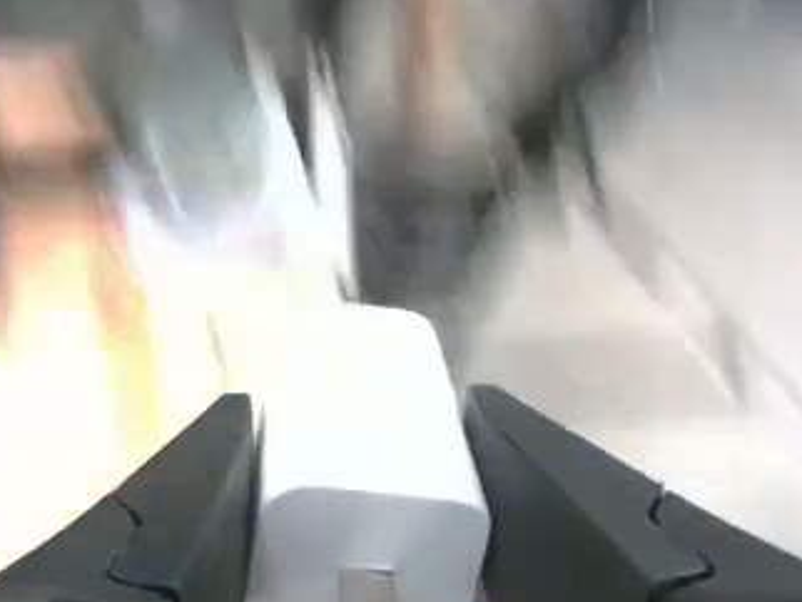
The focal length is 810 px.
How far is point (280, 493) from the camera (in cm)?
8.6
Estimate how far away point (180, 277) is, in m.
0.625
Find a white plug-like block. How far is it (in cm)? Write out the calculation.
Pixel: (372, 503)
Endpoints: (260, 502), (489, 517)
Apparent size = sqrt((489 - 260)^2 + (517 - 502)^2) = 229 px
Actual size: about 2.5 cm
Distance from the camera = focal length * actual size / apparent size = 810 * 2.5 / 229 = 8.8 cm
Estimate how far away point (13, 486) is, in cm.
46.2
